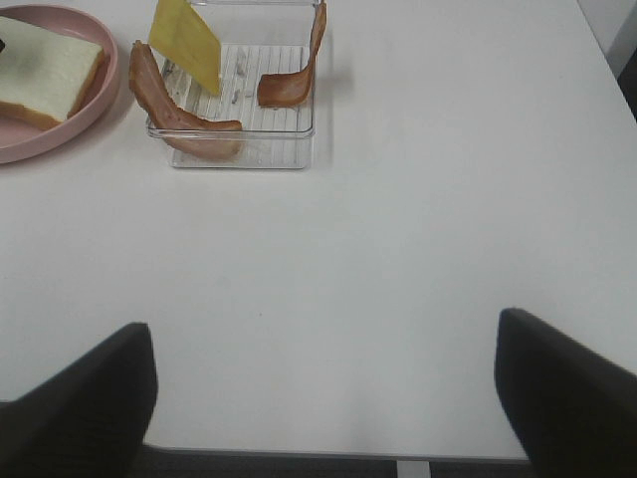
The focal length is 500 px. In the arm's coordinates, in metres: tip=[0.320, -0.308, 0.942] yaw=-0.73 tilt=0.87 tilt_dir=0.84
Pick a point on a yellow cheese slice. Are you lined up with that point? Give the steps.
Yellow cheese slice: at (180, 35)
Spot straight below the gripper: (308, 439)
Gap right in the image ~ -0.117 m
Gap up in the image ~ 0.334 m
Image right, in the arm's axes = (cos(yaw), sin(yaw)) = (cos(-0.73), sin(-0.73)) = (0.745, -0.667)
Image up, in the arm's axes = (-sin(yaw), cos(yaw)) = (0.667, 0.745)
Move = gap right * image right + gap up * image up = -0.117 * (0.745, -0.667) + 0.334 * (0.667, 0.745) = (0.136, 0.327) m
Goal = tip + move = (0.320, -0.308) + (0.136, 0.327) = (0.456, 0.019) m
Distance to move = sqrt(0.136**2 + 0.327**2) = 0.354 m
Lined up (within 0.02 m)? 0.354 >= 0.02, so no
